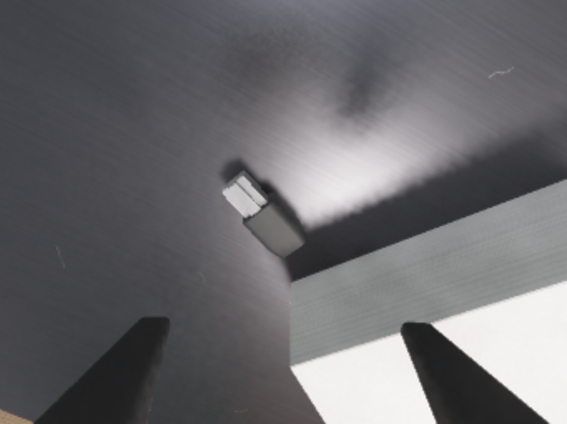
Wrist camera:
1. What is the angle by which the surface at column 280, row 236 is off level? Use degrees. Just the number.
1
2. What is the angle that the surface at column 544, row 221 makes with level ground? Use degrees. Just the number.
90
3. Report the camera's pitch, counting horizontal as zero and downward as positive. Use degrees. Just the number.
65
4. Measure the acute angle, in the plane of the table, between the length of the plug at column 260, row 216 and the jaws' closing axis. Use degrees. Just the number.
47
